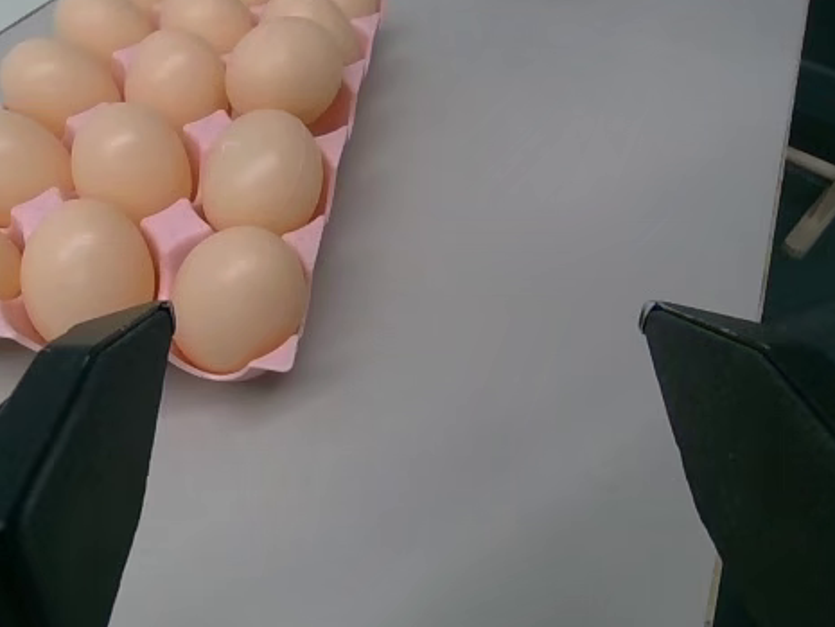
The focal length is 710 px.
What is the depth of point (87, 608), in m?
0.070
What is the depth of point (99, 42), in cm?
27.2
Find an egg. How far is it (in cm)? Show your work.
Pixel: (239, 288)
Edge pixels: (202, 243), (267, 353)
Size in the image = sqrt((267 - 202)^2 + (353 - 243)^2) = 128 px
True size ≈ 3.7 cm
Depth = focal length * true size / size in the image = 710 * 3.7 / 128 = 20.5 cm
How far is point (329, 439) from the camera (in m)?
0.204
